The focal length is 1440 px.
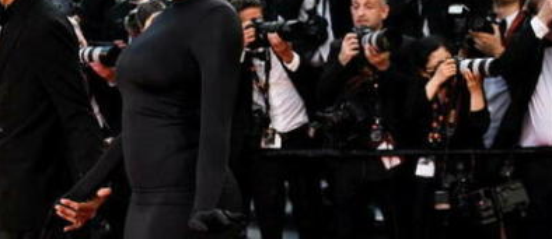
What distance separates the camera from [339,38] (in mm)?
7168

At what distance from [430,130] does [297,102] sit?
905mm

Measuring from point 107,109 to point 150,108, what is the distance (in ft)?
14.5

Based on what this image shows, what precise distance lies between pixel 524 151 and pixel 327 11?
83.7 inches

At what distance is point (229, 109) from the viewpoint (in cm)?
326

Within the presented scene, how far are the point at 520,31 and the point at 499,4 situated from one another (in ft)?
1.14

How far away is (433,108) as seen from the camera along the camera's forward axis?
6.24 meters

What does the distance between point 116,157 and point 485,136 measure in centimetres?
293

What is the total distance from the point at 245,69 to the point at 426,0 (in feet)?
12.3

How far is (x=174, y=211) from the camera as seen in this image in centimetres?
333

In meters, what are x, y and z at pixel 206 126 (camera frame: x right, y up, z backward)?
(-0.16, -0.02, -3.23)

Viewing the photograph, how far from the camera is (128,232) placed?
3.44 meters

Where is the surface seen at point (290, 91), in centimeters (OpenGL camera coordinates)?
(7, 13, -696)

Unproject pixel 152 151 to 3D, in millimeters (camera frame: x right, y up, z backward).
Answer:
(-288, -75, -3349)

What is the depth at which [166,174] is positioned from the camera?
333 centimetres

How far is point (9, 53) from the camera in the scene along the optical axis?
13.7 ft

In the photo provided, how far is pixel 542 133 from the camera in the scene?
6.00 m

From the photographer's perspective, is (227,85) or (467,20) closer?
(227,85)

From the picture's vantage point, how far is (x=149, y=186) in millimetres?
3364
